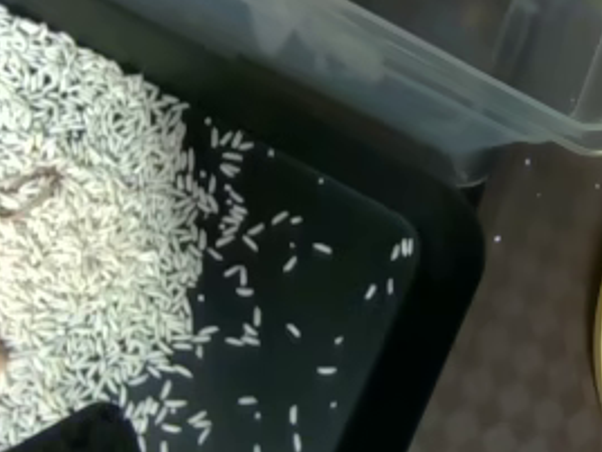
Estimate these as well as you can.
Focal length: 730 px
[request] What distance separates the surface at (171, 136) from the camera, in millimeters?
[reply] 273 millimeters
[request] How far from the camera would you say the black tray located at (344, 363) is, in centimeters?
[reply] 28.0 centimeters
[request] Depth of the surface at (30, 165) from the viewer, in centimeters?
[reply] 26.4 centimeters
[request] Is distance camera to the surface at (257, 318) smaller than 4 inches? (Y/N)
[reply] N
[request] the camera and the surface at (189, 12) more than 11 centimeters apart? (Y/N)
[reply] Y
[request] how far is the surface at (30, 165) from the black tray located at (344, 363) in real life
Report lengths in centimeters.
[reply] 12.8 centimeters
